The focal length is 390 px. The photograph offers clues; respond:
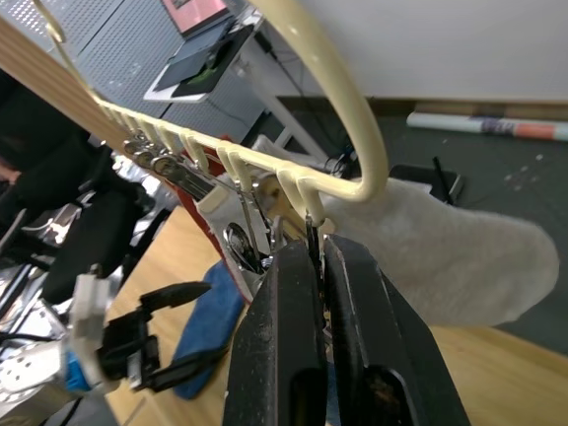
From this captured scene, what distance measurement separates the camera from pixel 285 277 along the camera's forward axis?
0.248 feet

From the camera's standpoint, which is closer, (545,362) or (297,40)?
(297,40)

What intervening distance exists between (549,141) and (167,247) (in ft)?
3.338

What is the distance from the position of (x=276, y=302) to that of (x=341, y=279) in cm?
1.5

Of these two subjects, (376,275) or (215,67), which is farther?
(215,67)

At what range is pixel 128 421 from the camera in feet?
1.445

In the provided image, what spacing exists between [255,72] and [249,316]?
3.938 ft

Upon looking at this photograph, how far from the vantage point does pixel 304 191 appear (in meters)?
0.098

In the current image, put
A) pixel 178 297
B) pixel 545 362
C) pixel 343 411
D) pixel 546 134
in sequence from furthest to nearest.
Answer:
pixel 546 134, pixel 178 297, pixel 545 362, pixel 343 411

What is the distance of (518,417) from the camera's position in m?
0.253

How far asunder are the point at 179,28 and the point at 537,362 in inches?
57.43

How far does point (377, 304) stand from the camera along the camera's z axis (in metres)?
0.070

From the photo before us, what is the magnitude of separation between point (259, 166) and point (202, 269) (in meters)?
0.515

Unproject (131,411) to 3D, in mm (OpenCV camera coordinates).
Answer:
(-178, 232, 447)

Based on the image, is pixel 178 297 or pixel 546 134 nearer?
pixel 178 297

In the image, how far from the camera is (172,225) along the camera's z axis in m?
0.731

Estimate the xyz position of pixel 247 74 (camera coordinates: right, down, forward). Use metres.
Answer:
(-0.112, -0.421, 1.166)

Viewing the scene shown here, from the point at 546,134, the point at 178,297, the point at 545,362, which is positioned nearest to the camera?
the point at 545,362

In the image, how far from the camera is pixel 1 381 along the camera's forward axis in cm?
33.8

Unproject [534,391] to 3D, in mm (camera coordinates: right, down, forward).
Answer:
(167, 119, 255)

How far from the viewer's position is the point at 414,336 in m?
0.066

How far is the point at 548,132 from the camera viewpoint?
3.348 feet

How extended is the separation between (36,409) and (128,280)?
1.296ft
